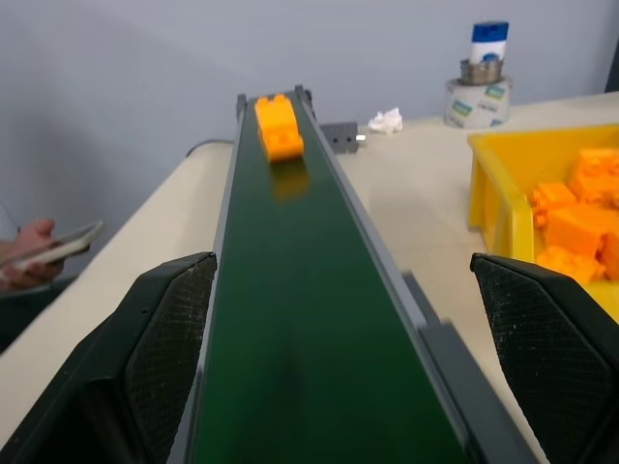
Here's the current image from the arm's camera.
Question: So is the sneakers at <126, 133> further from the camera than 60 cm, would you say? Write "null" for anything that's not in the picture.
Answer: null

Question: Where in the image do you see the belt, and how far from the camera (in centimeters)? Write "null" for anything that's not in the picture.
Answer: <301, 309>, 15.9 cm

